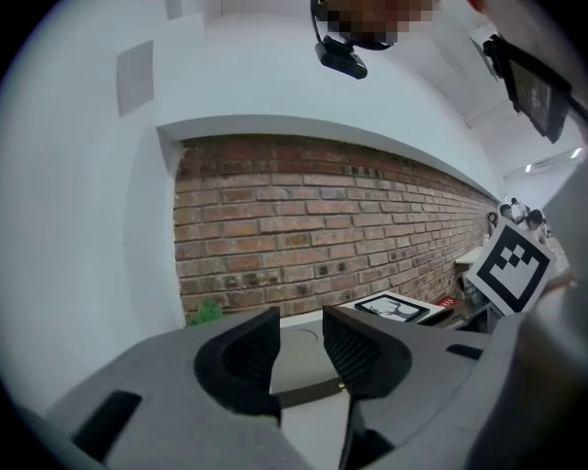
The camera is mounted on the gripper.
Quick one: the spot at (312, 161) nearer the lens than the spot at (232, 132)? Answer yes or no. no
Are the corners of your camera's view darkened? Yes, they're dark.
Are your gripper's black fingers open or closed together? They're open.
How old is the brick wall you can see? I can't tell from the photo.
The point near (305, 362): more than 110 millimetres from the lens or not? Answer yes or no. yes
